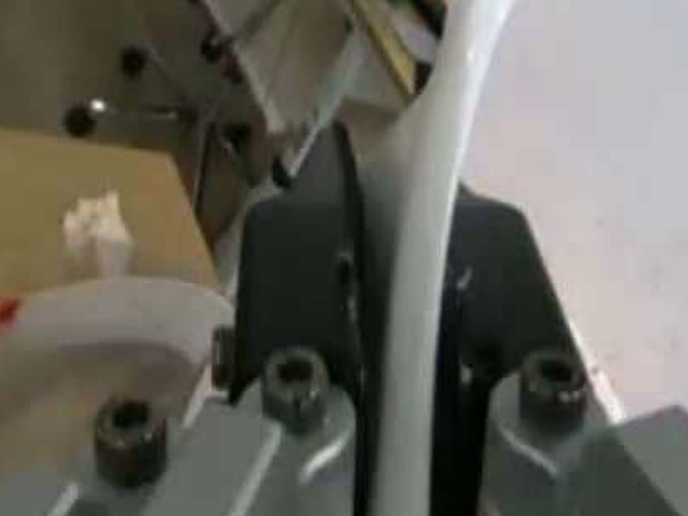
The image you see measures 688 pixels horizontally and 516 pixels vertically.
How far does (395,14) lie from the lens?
1561mm

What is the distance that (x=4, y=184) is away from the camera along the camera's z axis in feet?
2.34

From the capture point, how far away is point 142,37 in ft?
8.83

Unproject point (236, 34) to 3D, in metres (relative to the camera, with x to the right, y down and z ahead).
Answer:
(-0.253, -0.401, 1.932)

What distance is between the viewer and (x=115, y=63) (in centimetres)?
252.5

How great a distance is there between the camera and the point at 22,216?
709mm

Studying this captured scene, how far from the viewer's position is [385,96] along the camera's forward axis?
160.3 centimetres

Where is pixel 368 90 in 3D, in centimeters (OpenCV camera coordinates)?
(4.7, -24.5, 158.6)

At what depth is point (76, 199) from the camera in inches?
29.98

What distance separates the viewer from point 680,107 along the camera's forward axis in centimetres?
21.4

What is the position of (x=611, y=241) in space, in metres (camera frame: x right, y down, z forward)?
(0.072, -0.004, 0.226)

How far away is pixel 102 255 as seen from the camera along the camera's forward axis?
0.73 meters
